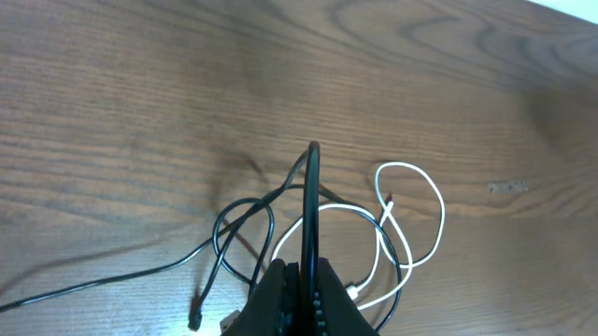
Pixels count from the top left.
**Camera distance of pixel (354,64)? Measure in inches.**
About 14.4 in.

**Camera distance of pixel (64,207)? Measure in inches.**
About 10.1 in.

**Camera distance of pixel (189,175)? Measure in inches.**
About 11.6 in.

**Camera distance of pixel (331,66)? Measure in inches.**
About 14.0 in.

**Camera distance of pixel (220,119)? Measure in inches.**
About 12.1 in.

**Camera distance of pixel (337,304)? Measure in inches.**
About 2.6 in.

